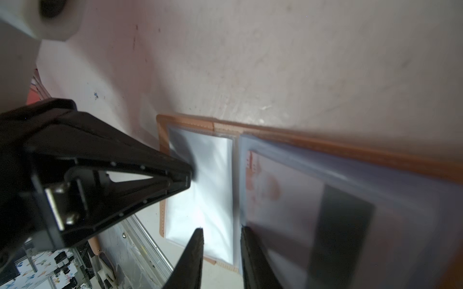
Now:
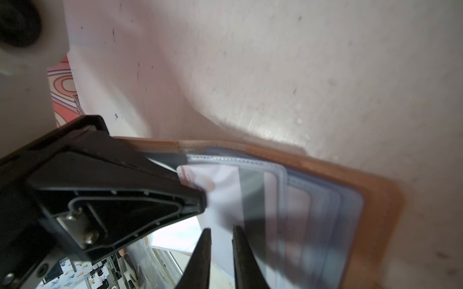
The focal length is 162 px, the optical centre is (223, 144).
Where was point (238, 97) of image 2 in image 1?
[305, 71]
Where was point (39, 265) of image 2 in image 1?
moved
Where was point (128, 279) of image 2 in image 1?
[103, 278]
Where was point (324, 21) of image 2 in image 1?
out of view
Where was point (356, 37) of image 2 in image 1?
out of view
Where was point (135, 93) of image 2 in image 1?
[129, 66]
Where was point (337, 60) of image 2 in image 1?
out of view
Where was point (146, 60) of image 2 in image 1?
[152, 21]
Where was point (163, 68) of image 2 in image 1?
[179, 32]
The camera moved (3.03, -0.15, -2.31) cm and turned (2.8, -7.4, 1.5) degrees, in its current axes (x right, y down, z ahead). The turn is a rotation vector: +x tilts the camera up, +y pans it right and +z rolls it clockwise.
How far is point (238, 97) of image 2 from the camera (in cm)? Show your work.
Same point in image 1: (305, 71)
Lens distortion: small, but non-square pixels can throw off triangulation
Estimated depth ≈ 8.1 cm
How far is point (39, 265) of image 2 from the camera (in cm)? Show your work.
Same point in image 1: it moved, so can't triangulate
Estimated depth ≈ 9.3 cm
